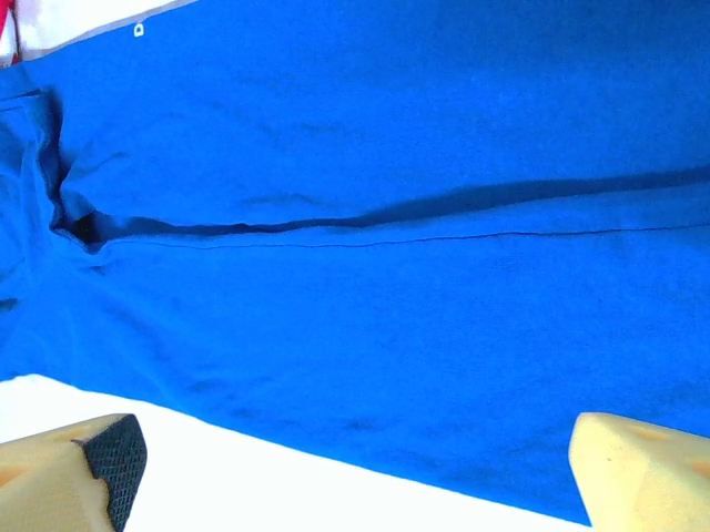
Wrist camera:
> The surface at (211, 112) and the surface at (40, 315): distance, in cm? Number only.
24.1
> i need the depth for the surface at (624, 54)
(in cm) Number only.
13.8
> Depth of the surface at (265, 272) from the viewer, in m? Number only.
0.226
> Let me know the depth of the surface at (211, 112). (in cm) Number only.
22.7
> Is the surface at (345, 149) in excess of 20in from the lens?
no
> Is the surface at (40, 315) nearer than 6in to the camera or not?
no
